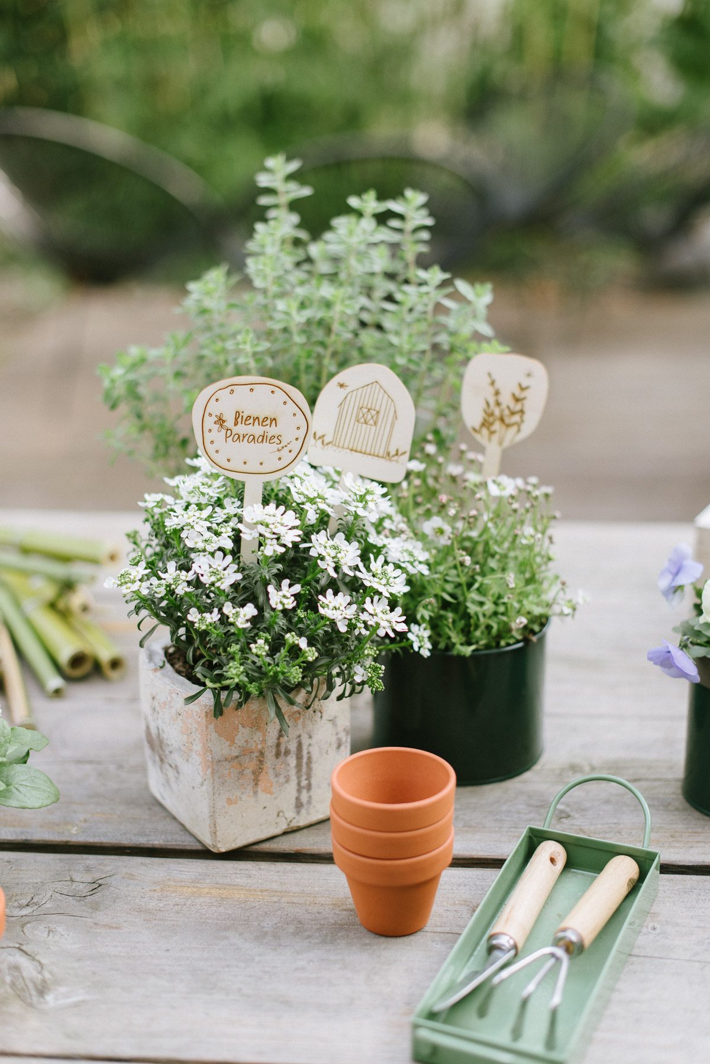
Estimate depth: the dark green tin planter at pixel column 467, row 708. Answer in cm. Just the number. 89.9
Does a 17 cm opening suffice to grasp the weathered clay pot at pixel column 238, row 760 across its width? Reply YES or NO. YES
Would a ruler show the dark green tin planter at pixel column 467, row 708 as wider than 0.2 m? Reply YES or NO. NO
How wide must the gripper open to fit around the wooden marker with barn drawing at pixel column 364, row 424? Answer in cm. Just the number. 5.7
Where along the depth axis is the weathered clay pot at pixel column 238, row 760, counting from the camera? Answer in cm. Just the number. 83.8
